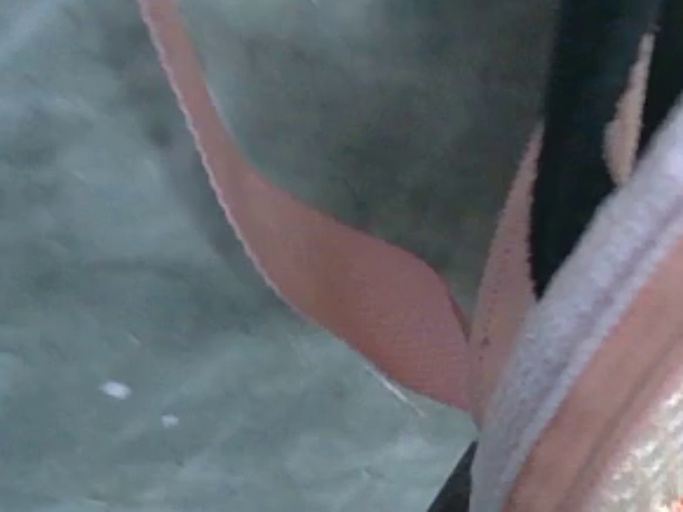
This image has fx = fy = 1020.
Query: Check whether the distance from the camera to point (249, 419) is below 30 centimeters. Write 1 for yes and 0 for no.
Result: 1
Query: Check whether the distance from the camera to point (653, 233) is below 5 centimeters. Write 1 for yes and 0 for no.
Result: 0
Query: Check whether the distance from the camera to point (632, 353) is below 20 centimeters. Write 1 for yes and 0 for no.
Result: 1
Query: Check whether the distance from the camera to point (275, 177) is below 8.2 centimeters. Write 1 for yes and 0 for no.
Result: 0
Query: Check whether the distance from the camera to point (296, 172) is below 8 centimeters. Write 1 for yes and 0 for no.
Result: 0
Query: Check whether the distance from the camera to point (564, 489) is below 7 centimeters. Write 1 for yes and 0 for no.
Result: 0
